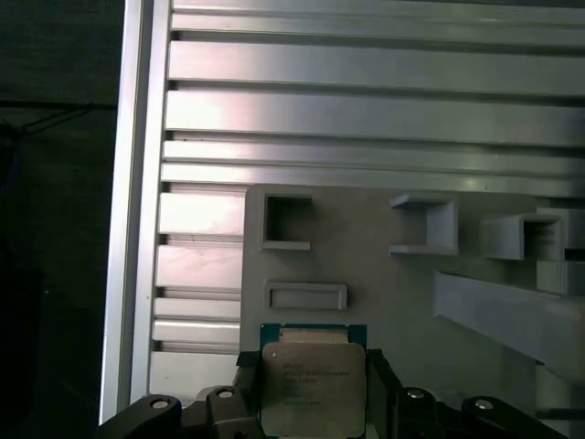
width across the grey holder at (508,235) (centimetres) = 2.9
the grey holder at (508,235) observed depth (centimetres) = 23.9
